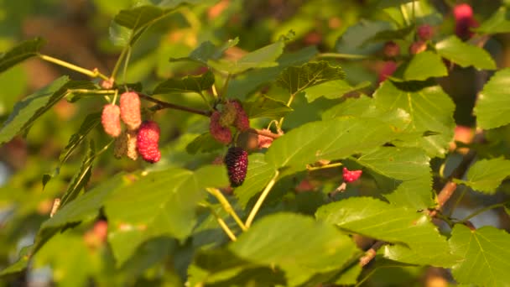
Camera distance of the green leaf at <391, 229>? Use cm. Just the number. 58.2
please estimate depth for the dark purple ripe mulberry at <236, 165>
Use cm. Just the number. 59.8
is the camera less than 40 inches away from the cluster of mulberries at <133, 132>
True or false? True.
